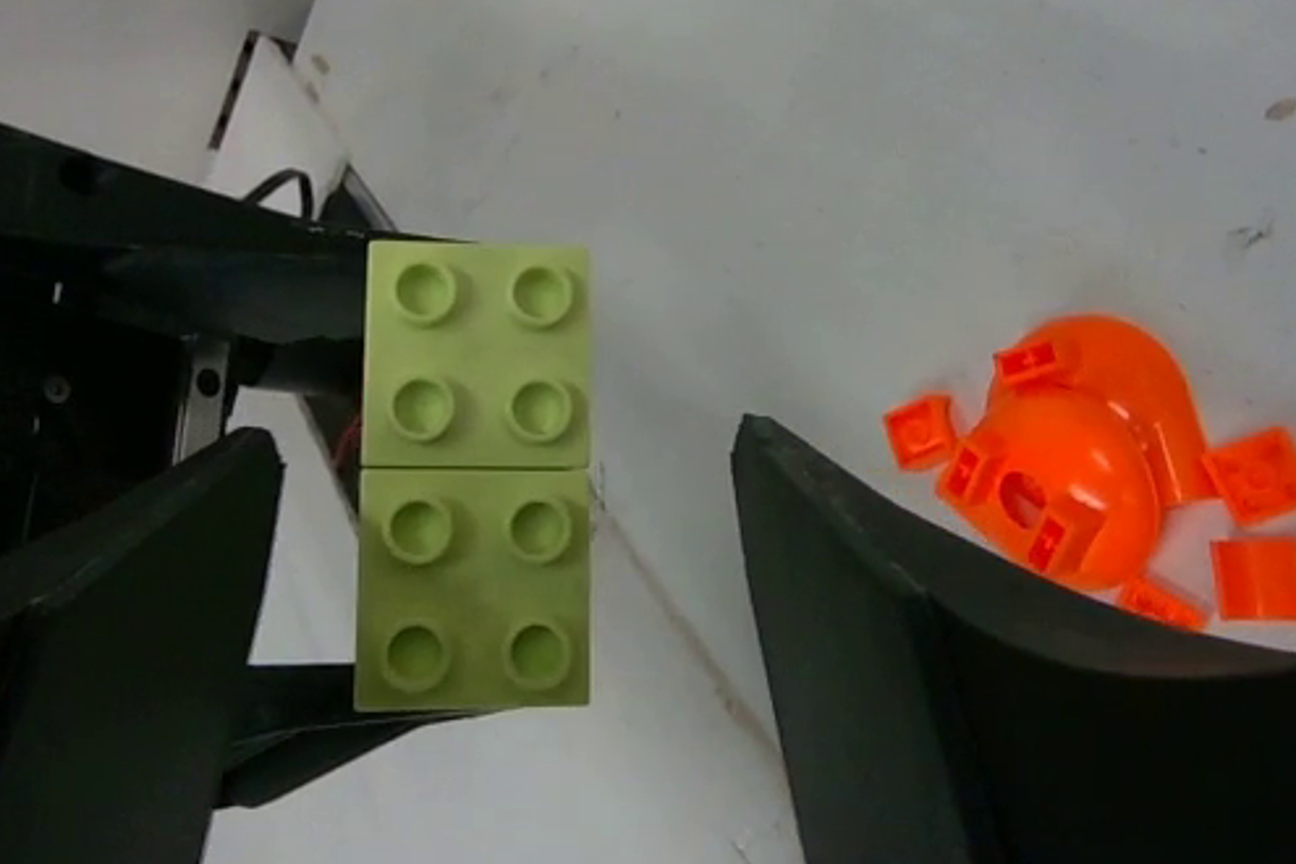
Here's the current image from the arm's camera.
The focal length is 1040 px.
Before I pick it up, is the green brick seen at (475, 556) wider than 3 inches? True or false?
False.
How far is the green brick seen at (475, 556) from me, looking through this camera?
About 5.4 inches from the camera.
